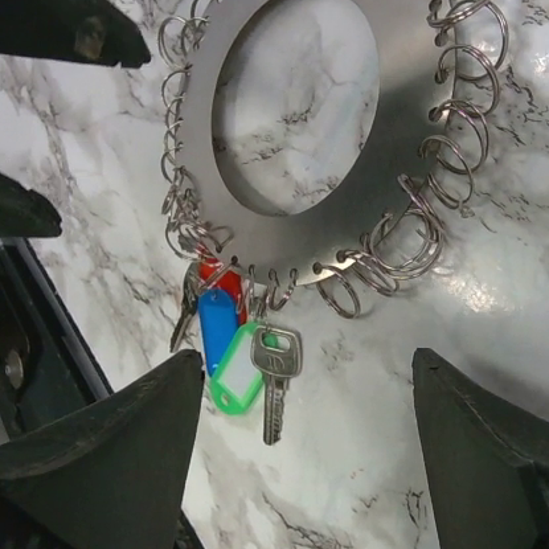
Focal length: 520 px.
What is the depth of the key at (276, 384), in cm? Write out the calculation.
Real span ≈ 5.0 cm
Opposite edges: (276, 327), (276, 442)
Span in the image = 442 − 327 = 115 px
Depth = focal length × real span / span in the image = 520 × 5.0 / 115 = 22.6 cm
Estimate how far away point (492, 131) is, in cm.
15.5
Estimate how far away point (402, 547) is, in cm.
18.4
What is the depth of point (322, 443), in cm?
20.7
